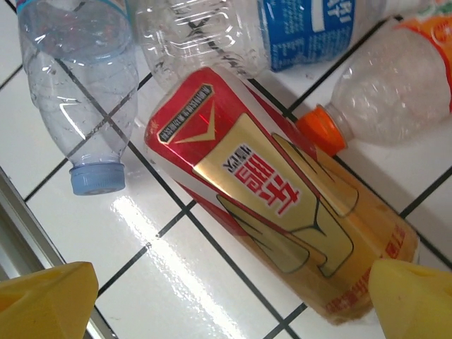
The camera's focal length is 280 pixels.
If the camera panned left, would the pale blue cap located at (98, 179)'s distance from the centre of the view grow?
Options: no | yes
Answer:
no
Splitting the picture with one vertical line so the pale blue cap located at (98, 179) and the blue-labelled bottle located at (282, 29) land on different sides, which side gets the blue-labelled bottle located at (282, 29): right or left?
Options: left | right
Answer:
right
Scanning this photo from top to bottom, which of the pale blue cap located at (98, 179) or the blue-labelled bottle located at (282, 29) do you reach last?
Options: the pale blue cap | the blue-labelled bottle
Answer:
the pale blue cap
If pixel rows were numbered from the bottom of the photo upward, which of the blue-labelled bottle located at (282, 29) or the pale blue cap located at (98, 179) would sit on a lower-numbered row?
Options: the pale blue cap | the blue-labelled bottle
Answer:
the pale blue cap
